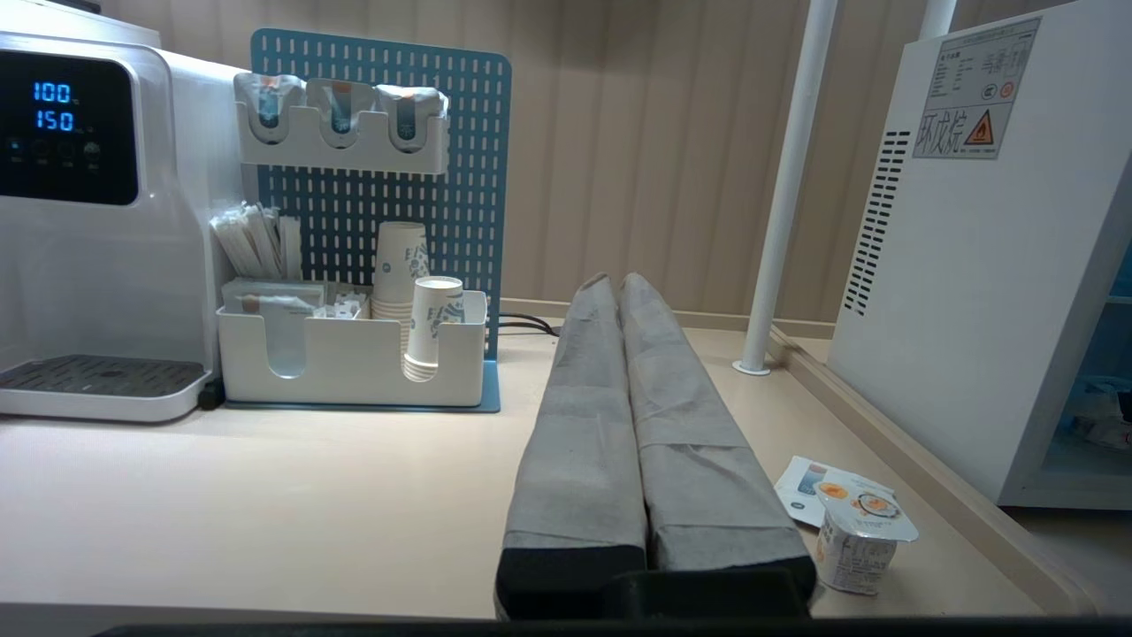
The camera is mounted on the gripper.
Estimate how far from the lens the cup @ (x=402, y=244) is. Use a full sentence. The cup @ (x=402, y=244) appears at a camera distance of 67.1 cm.
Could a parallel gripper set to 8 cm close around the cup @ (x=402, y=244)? Yes.
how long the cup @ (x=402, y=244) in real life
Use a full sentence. The longest measurement of the cup @ (x=402, y=244) is around 9.4 cm.
